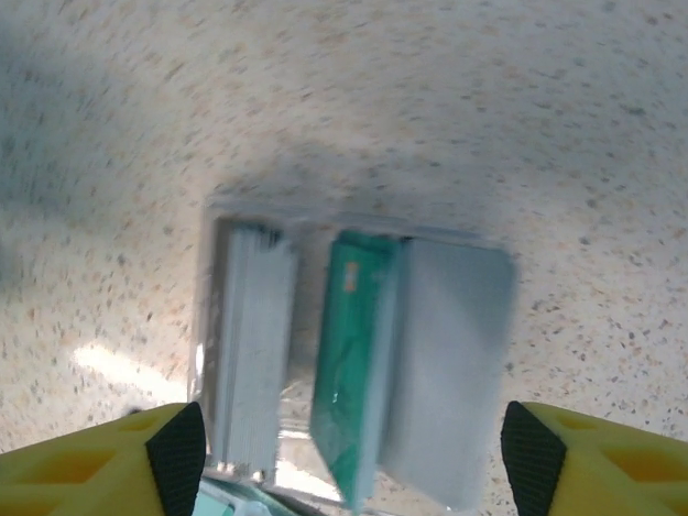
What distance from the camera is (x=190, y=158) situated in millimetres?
197

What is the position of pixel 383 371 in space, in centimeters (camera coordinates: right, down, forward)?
(1.3, 3.6, 13.8)

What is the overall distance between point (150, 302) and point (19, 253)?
0.066 metres

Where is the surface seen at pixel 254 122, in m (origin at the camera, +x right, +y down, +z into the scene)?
(-0.040, -0.061, 0.194)

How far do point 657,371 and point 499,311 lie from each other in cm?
12.1

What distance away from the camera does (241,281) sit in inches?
5.63

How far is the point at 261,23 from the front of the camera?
0.624 ft

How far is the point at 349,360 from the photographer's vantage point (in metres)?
0.154

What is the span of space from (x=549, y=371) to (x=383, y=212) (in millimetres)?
109

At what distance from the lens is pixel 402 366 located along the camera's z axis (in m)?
0.143

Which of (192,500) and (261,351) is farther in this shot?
(261,351)

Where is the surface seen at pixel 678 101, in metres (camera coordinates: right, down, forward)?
(0.149, -0.069, 0.189)

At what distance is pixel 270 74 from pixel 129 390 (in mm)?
163

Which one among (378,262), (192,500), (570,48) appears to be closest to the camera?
(192,500)

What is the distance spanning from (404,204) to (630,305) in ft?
0.381

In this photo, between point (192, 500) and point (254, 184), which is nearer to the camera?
point (192, 500)

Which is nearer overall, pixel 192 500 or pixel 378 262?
pixel 192 500

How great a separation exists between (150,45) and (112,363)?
0.149m

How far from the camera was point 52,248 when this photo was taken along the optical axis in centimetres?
20.2

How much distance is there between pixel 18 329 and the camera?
0.206m

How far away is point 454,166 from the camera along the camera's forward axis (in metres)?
0.194

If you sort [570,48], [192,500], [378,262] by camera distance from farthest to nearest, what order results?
[570,48] → [378,262] → [192,500]

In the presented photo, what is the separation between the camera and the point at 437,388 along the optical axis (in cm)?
14.3
